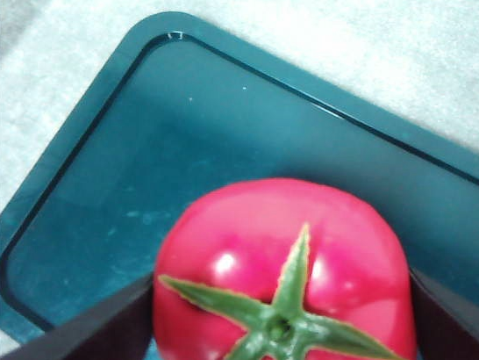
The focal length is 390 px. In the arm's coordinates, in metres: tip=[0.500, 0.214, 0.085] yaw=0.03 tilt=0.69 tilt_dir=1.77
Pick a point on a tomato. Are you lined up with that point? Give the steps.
Tomato: pixel (281, 286)
Spot straight below the gripper: (286, 283)
Error right in the image ~ 0.003 m
Error up in the image ~ -0.002 m
Image right, in the arm's axes = (cos(yaw), sin(yaw)) = (cos(0.03), sin(0.03)) = (1.000, 0.030)
Image up, in the arm's axes = (-sin(yaw), cos(yaw)) = (-0.030, 1.000)
Move = error right * image right + error up * image up = 0.003 * (1.000, 0.030) + (-0.002) * (-0.030, 1.000) = (0.003, -0.002) m
Goal = tip + move = (0.500, 0.214) + (0.003, -0.002) = (0.503, 0.212) m
Distance to move = sqrt(0.003**2 + (-0.002)**2) = 0.004 m
Lined up (within 0.02 m)? 0.004 < 0.02, so yes
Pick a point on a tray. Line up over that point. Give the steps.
Tray: pixel (128, 154)
Spot straight below the gripper: (286, 283)
Error right in the image ~ -0.076 m
Error up in the image ~ 0.059 m
Image right, in the arm's axes = (cos(yaw), sin(yaw)) = (cos(0.03), sin(0.03)) = (1.000, 0.030)
Image up, in the arm's axes = (-sin(yaw), cos(yaw)) = (-0.030, 1.000)
Move = error right * image right + error up * image up = -0.076 * (1.000, 0.030) + 0.059 * (-0.030, 1.000) = (-0.078, 0.057) m
Goal = tip + move = (0.500, 0.214) + (-0.078, 0.057) = (0.422, 0.271) m
Distance to move = sqrt((-0.078)**2 + 0.057**2) = 0.097 m
Already lined up (within 0.02 m)? 0.097 >= 0.02, so no
